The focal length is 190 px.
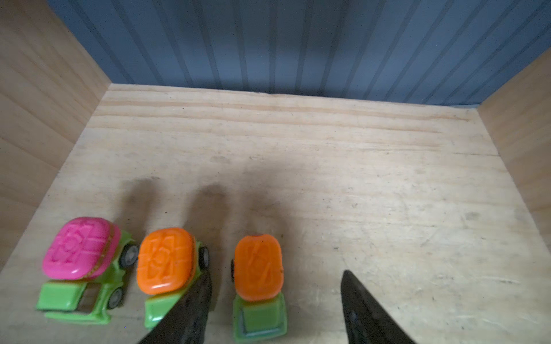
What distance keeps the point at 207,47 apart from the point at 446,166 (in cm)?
37.5

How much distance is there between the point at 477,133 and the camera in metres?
0.182

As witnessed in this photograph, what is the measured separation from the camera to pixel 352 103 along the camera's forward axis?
19.3 centimetres

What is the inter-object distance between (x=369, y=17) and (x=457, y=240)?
1.104 ft

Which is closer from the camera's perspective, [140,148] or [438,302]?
[438,302]

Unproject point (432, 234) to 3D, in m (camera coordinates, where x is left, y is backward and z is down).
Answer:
(-0.114, -0.141, 0.043)

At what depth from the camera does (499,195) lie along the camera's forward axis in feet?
0.510

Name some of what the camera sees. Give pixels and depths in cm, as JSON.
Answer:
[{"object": "orange-topped vehicle", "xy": [257, 268], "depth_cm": 9.8}]

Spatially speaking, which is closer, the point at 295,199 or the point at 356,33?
the point at 295,199

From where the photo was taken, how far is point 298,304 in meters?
0.121

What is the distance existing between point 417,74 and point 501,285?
43.0 centimetres

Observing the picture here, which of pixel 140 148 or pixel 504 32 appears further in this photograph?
pixel 504 32

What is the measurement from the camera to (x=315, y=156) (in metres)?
0.166

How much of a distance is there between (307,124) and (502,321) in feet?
0.591

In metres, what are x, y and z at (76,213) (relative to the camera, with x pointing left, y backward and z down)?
(0.145, -0.140, 0.028)

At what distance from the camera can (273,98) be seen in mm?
192

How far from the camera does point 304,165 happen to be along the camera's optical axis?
16.2cm

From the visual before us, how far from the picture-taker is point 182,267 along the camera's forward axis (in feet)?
0.325
